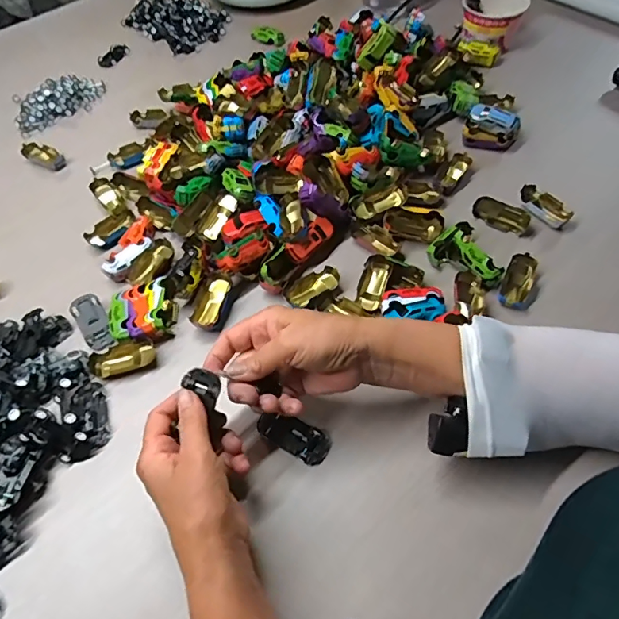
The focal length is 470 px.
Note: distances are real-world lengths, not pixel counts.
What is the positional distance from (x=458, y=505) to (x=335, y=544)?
10.7 cm

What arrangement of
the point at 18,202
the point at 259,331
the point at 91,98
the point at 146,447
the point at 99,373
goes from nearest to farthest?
the point at 146,447, the point at 259,331, the point at 99,373, the point at 18,202, the point at 91,98

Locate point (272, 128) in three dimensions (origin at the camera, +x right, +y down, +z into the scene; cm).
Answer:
(-4.9, -24.0, 62.8)

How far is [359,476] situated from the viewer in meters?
0.413

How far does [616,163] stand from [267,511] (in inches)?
25.36

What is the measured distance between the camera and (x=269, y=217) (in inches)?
21.54

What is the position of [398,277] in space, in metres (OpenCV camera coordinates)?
(0.098, -0.035, 0.519)

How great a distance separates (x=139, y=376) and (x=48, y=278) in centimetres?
18.8

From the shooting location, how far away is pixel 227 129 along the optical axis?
0.616m

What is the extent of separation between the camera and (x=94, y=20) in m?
0.899

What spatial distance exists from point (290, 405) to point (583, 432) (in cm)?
23.5

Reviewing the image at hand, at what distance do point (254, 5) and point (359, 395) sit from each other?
78.7cm

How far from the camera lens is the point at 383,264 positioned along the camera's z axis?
20.44 inches

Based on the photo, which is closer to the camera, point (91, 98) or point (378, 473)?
point (378, 473)

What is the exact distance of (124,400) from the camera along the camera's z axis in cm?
46.5

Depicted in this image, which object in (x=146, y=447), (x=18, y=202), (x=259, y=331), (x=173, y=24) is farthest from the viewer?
(x=173, y=24)

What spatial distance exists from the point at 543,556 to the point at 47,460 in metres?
0.401

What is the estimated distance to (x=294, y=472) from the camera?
417mm

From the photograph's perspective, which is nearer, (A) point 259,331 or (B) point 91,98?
(A) point 259,331

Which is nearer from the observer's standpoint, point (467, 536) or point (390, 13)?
point (467, 536)

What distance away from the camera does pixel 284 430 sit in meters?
0.430

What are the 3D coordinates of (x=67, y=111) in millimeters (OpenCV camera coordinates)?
(-380, -310, 741)

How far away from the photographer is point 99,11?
0.916m
